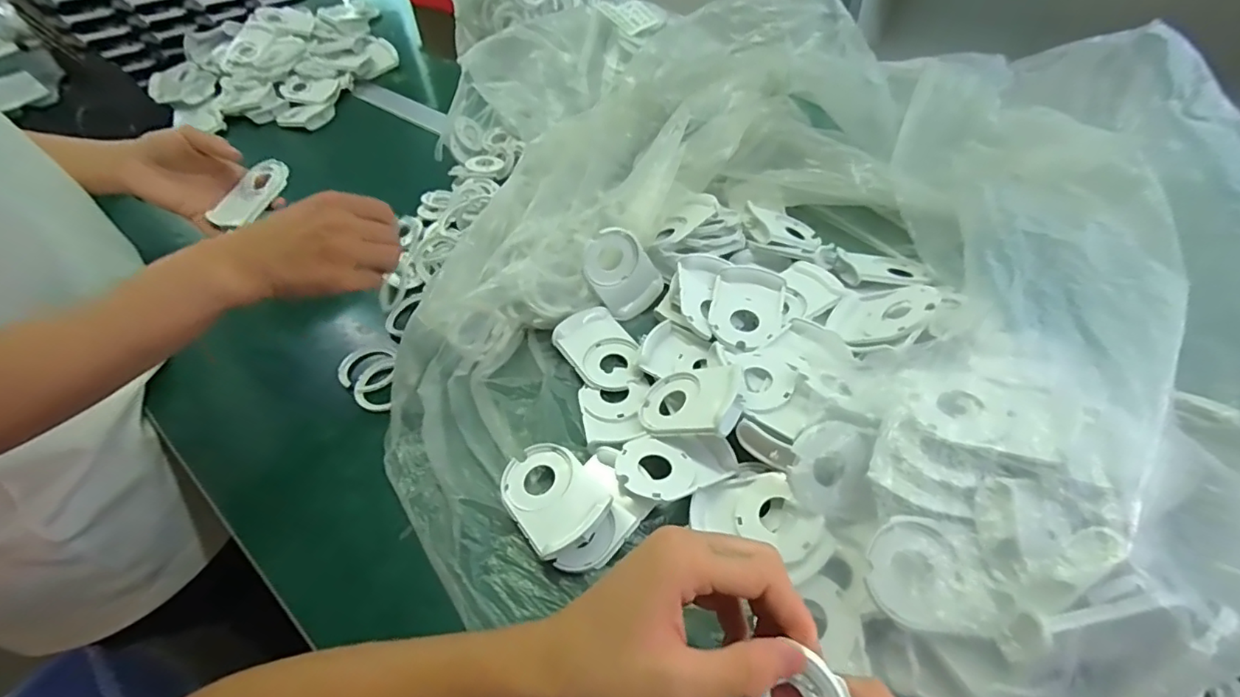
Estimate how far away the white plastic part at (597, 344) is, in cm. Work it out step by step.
Edge pixels: (569, 316), (626, 386)
True size ≈ 7.6 cm
Size in the image = √((626 − 569)² + (386 − 316)²) = 90 px
Focal length ≈ 550 px
Depth = focal length × true size / size in the image = 550 × 7.6 / 90 = 46.4 cm
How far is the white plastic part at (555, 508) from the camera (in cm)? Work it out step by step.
Edge pixels: (513, 459), (577, 541)
True size ≈ 7.1 cm
Size in the image = √((577 − 513)² + (541 − 459)²) = 104 px
Depth = focal length × true size / size in the image = 550 × 7.1 / 104 = 37.5 cm
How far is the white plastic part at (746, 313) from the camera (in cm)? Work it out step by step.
Edge pixels: (746, 265), (746, 350)
True size ≈ 7.0 cm
Size in the image = 350 − 265 = 85 px
Depth = focal length × true size / size in the image = 550 × 7.0 / 85 = 45.3 cm
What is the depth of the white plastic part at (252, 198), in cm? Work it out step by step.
Edge pixels: (218, 228), (284, 162)
True size ≈ 9.2 cm
Size in the image = √((284 − 218)² + (228 − 162)²) = 93 px
Depth = focal length × true size / size in the image = 550 × 9.2 / 93 = 54.4 cm
